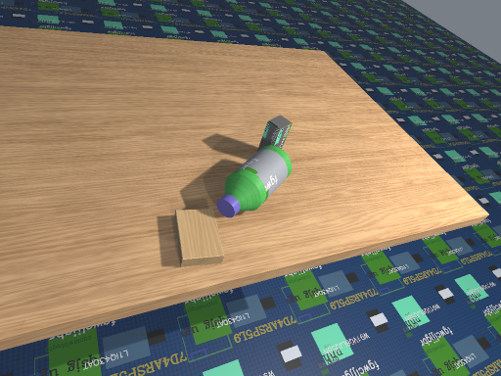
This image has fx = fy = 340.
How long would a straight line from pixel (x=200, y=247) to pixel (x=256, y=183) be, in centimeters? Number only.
11.6
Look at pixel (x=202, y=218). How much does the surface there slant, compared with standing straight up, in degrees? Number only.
90
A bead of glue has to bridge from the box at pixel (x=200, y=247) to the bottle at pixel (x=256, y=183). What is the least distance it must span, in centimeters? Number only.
0.6
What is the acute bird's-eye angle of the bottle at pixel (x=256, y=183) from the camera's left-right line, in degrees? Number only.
57
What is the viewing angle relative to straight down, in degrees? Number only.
46
